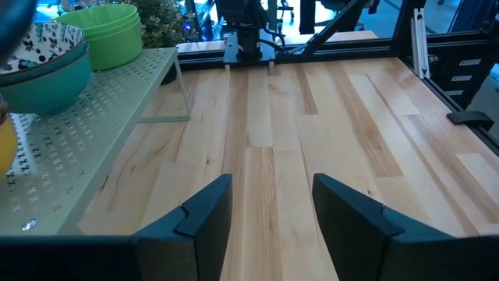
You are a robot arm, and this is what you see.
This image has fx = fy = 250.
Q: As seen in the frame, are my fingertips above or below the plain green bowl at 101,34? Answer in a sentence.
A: In the frame, the fingertips are below the plain green bowl at 101,34.
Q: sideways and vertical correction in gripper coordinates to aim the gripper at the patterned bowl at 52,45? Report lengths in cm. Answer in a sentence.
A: To center the patterned bowl at 52,45 on the tool axis, the gripper moves 24.5cm left and 6.3cm up.
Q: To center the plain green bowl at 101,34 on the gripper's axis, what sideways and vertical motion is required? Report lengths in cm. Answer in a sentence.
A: In the gripper's frame, pointing the fingers straight at the plain green bowl at 101,34 calls for a shift of 19.8cm left and 7.6cm up.
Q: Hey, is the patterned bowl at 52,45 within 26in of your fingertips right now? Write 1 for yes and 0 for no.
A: 1
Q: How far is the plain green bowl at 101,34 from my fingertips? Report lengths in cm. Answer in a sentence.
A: Right now, the plain green bowl at 101,34 is 32.2cm from the gripper tips.
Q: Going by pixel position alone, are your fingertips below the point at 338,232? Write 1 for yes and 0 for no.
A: 0.
